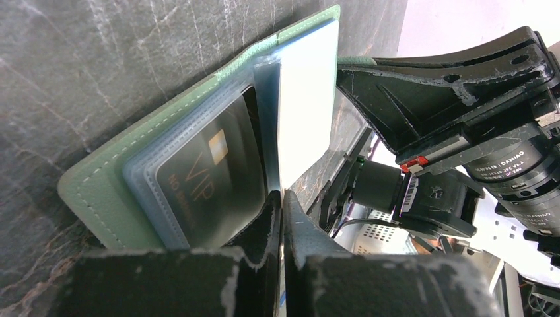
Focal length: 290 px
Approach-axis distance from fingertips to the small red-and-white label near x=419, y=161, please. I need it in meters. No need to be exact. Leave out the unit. 0.05
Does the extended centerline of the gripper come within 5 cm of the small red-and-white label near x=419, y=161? No
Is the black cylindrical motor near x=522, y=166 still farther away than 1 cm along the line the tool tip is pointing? Yes
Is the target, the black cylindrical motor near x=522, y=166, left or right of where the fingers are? right
